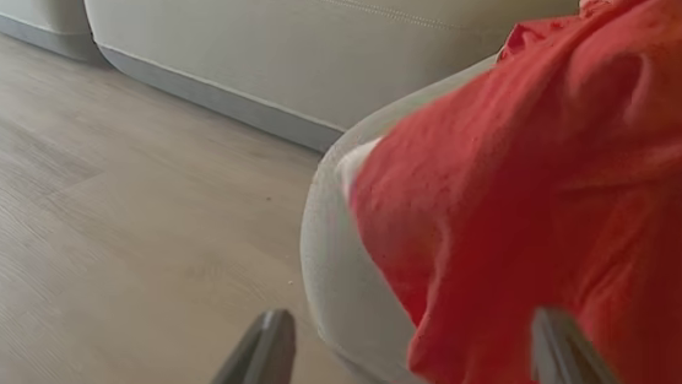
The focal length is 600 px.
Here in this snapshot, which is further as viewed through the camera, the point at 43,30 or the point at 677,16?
the point at 43,30

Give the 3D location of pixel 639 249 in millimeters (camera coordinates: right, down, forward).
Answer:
(69, 13, 130)

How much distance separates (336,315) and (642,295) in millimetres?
504

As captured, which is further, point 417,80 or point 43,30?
point 43,30

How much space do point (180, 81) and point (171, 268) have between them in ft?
1.887

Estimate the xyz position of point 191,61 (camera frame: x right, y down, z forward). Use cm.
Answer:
(-30.8, -26.9, 134.5)

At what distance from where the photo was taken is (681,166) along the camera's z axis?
0.116 meters

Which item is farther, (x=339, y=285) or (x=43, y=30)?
(x=43, y=30)

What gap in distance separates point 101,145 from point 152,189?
23.6 centimetres

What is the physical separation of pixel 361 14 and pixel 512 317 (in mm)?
920

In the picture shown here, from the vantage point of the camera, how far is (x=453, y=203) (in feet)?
0.489

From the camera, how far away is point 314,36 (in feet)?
3.565

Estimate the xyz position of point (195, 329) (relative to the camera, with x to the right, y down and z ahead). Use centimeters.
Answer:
(-20.2, 19.3, 85.7)

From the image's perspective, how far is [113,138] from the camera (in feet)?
4.542

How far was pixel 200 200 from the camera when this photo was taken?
3.779 feet

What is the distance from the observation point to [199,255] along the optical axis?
100.5cm

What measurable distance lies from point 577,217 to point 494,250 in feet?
0.076

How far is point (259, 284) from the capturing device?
3.073 ft

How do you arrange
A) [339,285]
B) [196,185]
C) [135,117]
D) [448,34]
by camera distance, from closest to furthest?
[339,285] < [448,34] < [196,185] < [135,117]

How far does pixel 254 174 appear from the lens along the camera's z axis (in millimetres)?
1227

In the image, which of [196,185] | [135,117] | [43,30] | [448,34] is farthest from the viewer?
[43,30]

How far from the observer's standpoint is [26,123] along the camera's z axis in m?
1.461

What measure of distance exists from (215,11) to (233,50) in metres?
0.079
